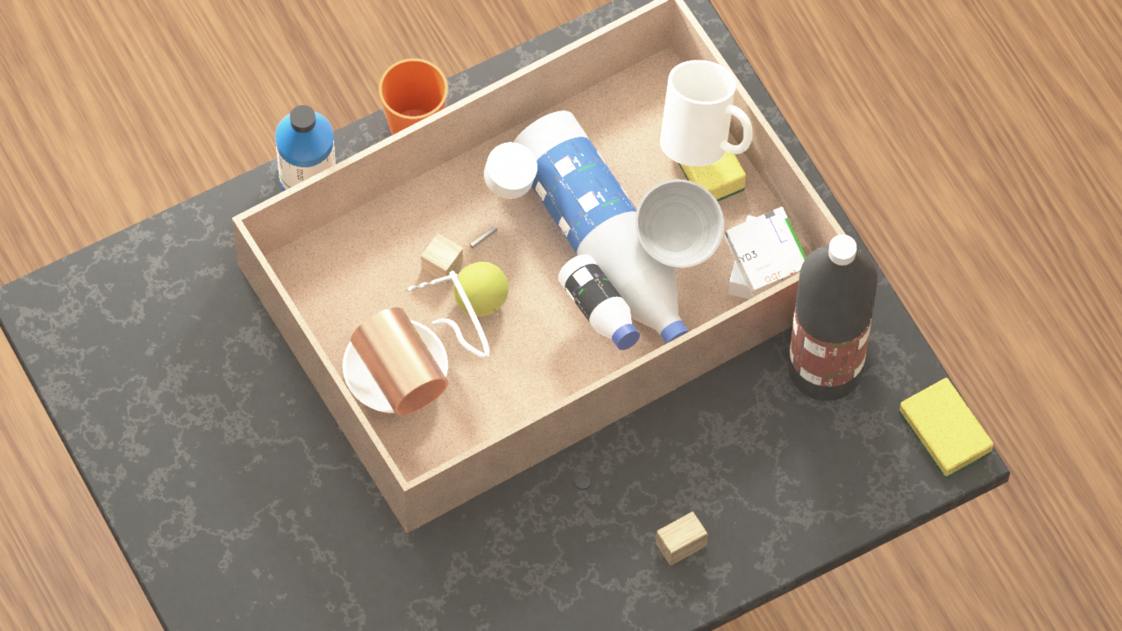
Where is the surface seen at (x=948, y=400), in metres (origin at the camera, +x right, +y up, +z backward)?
(0.449, -0.098, -5.261)

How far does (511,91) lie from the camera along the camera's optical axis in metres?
5.356

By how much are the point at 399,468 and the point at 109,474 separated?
13.16 inches

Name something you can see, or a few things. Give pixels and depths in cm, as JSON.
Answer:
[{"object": "cap", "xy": [510, 170], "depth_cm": 530.2}, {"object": "mug", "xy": [399, 361], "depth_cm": 517.3}]

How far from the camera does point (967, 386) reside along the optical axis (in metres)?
6.174

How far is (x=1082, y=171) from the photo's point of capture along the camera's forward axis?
6321mm

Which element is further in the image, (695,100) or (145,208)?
(145,208)

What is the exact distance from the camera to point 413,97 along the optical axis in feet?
17.801

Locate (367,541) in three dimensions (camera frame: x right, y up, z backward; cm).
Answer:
(-22.1, -25.8, -520.4)

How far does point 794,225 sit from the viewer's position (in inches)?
211.93

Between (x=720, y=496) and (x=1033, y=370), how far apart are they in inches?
41.99

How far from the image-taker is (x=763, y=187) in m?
5.406

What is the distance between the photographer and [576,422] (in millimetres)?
5212

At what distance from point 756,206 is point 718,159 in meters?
0.109

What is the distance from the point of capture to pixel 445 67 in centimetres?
638.4

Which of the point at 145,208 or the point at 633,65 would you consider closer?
the point at 633,65

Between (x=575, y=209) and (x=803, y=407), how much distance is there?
0.352 metres
